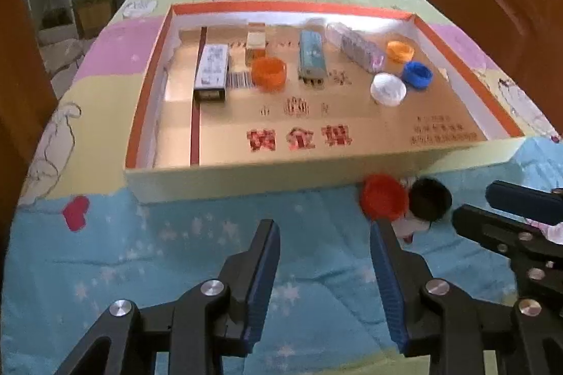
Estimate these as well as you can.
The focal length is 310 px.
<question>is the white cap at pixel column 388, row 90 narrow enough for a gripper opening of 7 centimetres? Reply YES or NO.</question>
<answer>YES</answer>
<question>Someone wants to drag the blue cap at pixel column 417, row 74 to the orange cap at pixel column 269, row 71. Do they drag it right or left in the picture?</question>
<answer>left</answer>
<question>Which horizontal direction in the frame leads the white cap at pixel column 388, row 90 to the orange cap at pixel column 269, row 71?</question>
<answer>left</answer>
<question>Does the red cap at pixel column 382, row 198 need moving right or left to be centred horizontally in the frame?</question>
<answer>left</answer>
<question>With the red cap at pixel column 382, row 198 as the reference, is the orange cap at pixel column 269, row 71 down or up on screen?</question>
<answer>up</answer>
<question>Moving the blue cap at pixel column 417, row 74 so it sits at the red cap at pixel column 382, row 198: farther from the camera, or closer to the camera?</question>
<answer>closer</answer>
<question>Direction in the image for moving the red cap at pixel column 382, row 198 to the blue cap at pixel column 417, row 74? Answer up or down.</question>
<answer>up</answer>
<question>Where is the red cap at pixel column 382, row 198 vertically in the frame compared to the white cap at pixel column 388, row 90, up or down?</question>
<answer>down</answer>
